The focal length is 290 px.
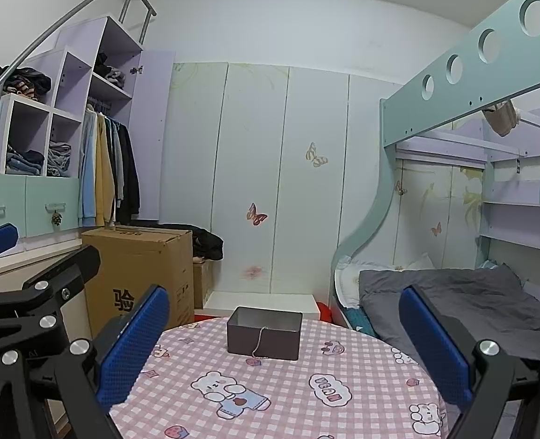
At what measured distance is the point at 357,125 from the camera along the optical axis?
170.9cm

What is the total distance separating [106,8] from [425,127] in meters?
2.27

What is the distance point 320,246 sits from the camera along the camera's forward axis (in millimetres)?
1775

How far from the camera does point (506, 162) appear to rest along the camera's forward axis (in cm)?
151.3

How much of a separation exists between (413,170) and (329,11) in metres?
1.29

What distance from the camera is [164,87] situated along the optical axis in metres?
1.63

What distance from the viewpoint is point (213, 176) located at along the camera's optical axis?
174.1 cm

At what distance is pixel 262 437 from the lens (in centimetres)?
30.7

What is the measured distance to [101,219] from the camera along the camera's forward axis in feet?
4.09

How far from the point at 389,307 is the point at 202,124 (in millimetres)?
1484

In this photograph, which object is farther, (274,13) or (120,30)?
(274,13)

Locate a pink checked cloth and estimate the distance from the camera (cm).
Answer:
(275, 423), 33.8 cm

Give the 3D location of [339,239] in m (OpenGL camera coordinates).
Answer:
(0.434, -0.127, -1.769)

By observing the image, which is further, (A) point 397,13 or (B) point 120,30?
(A) point 397,13

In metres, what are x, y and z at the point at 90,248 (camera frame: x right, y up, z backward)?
(-0.098, -0.017, -0.136)

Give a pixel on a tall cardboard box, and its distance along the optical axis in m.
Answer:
(144, 269), 1.056 m

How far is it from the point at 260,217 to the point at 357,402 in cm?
142.9

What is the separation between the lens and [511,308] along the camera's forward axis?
989 millimetres

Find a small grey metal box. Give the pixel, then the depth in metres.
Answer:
[264,333], 0.521 metres

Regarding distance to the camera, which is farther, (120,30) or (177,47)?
(177,47)
